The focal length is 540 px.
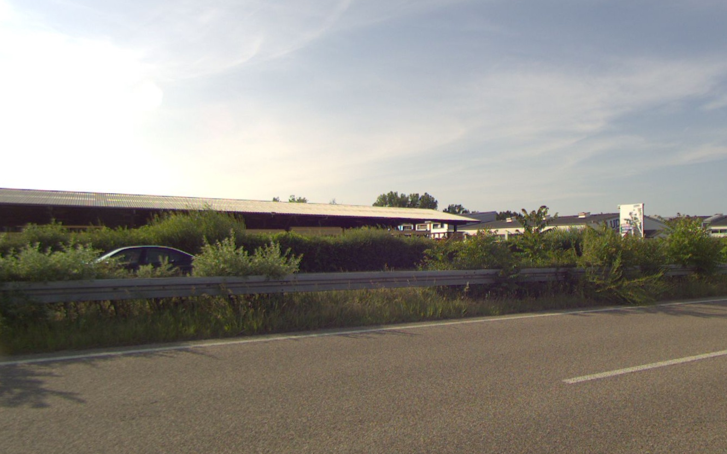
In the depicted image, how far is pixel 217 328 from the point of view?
813 cm

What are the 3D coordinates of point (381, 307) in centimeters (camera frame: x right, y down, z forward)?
(33, 139, 967)

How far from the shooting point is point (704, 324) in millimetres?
8538

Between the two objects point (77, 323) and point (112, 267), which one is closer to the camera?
point (77, 323)

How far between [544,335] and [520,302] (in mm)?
3194

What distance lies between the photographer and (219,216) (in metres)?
30.7

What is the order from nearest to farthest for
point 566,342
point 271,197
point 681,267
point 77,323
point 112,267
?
point 566,342 < point 77,323 < point 112,267 < point 681,267 < point 271,197

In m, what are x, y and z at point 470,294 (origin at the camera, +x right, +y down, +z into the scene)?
(2.32, 1.41, 11.42)

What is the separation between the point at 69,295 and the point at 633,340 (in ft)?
26.9

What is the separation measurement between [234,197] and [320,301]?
65838 millimetres

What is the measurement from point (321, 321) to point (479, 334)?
2.58 metres

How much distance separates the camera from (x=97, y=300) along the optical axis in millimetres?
8830

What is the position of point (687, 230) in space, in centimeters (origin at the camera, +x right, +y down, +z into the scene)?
(931, 10, 1454)

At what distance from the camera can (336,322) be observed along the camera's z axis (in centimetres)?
880

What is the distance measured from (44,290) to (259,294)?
309cm

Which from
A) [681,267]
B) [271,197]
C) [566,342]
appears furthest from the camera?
[271,197]

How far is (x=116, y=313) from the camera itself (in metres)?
8.57

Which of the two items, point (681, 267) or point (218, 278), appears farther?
point (681, 267)

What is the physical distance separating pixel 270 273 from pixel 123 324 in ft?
8.01

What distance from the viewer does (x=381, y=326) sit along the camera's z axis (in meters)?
8.41

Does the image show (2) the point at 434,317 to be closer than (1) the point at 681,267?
Yes

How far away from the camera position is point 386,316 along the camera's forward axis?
9251 mm

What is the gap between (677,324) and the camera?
8.59m
